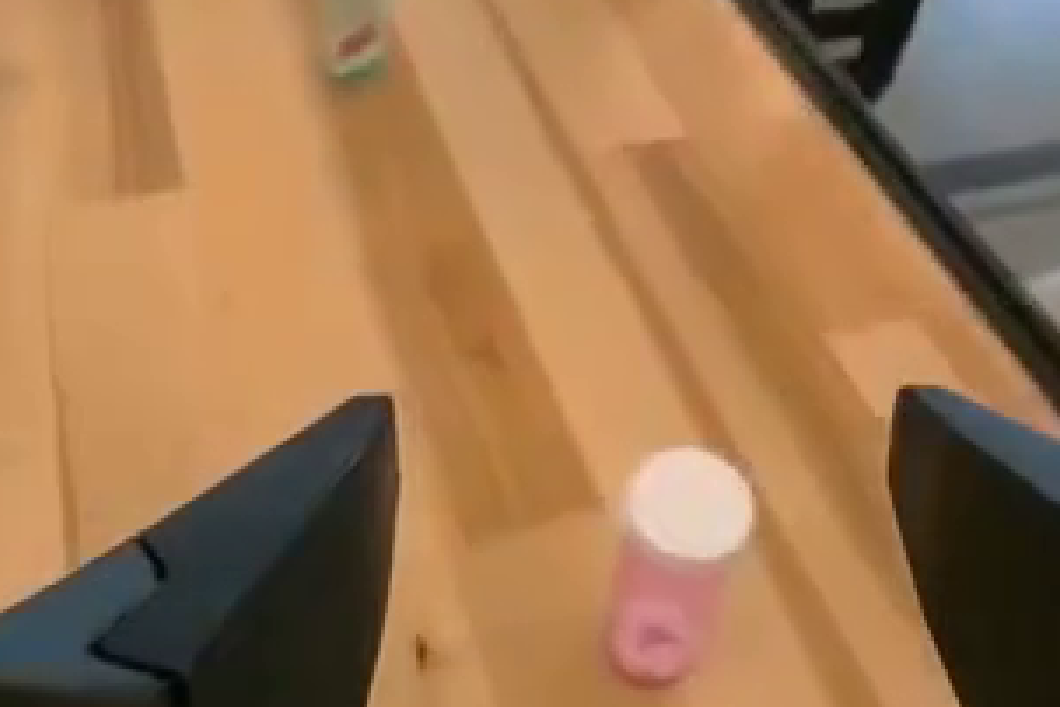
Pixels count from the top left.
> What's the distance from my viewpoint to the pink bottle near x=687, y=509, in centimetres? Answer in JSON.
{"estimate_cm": 23.3}
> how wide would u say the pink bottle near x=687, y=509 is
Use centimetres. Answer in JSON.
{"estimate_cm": 2.1}
